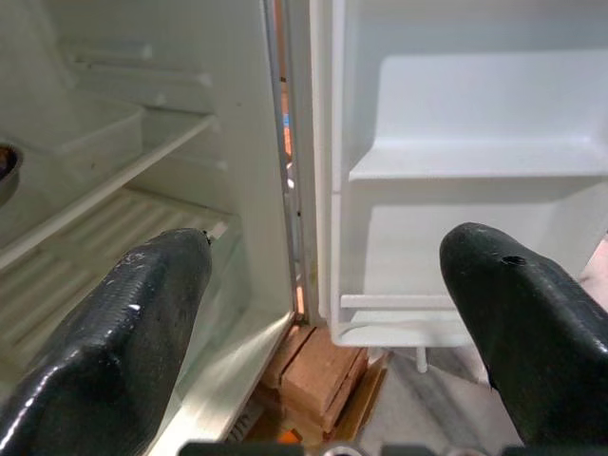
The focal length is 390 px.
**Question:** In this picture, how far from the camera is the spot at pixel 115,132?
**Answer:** Looks like 41.5 centimetres.

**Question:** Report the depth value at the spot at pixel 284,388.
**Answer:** I'd say 74.7 centimetres.

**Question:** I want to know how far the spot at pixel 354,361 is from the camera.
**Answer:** Around 82.3 centimetres.

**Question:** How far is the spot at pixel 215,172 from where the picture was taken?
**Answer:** 60.9 centimetres.

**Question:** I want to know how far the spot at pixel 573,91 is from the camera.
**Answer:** Close to 45.2 centimetres.

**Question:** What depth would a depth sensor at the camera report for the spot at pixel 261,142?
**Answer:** 54.7 centimetres.

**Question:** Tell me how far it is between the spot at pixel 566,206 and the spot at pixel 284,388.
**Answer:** The distance is about 57.4 centimetres.

